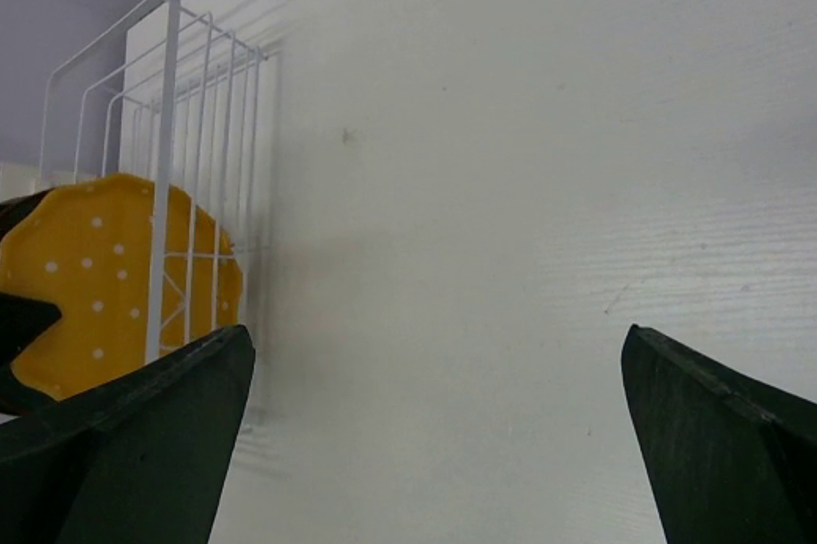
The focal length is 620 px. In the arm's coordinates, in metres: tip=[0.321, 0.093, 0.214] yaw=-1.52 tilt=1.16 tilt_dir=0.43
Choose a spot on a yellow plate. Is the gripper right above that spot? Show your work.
Yellow plate: pixel (84, 286)
Spot straight below the gripper: (722, 343)
Gap right in the picture ≈ -0.414 m
Gap up in the picture ≈ 0.049 m
Picture right, in the arm's axes = (cos(yaw), sin(yaw)) = (cos(-1.52), sin(-1.52)) = (0.051, -0.999)
Picture up, in the arm's axes = (-sin(yaw), cos(yaw)) = (0.999, 0.051)
Move = gap right × picture right + gap up × picture up = -0.414 × (0.051, -0.999) + 0.049 × (0.999, 0.051) = (0.028, 0.416) m
Target = tip + move = (0.321, 0.093) + (0.028, 0.416) = (0.349, 0.509) m
Length of the move = √(0.028² + 0.416²) = 0.417 m
Lined up (within 0.02 m)? 0.417 ≥ 0.02, so no
